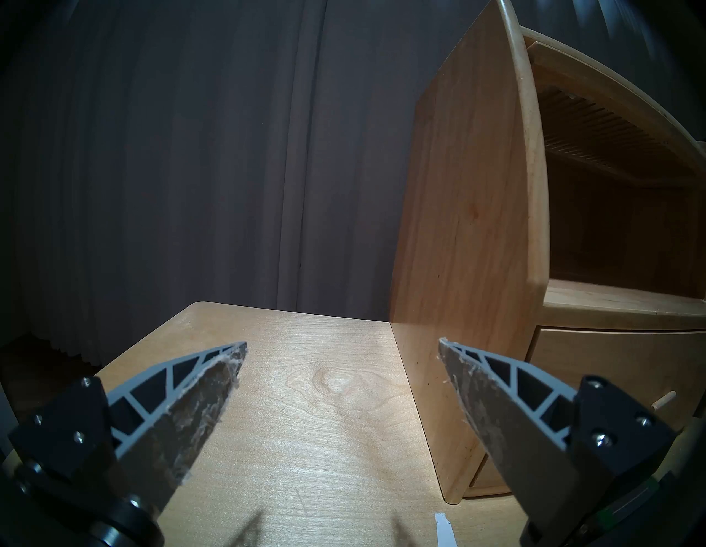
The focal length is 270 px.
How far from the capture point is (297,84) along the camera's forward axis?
2.809 ft

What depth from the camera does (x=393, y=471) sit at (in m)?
0.211

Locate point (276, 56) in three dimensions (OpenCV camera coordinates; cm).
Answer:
(-25.1, -74.7, 82.7)

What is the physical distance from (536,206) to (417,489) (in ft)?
0.738

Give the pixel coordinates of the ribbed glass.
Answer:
(597,127)

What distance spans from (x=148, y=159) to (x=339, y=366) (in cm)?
107.8

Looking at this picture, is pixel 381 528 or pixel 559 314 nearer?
pixel 559 314

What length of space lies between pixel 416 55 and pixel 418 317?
985 millimetres

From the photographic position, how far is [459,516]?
169 millimetres

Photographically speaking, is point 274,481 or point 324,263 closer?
point 274,481

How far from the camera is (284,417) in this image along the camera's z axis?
259mm

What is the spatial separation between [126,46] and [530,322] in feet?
5.025

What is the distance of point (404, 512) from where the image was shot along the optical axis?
0.571 feet

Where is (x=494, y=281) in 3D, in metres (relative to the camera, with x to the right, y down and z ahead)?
(0.094, 0.006, 0.166)

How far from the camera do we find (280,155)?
910 mm

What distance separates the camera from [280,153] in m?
0.909

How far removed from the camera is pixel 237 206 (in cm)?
94.9
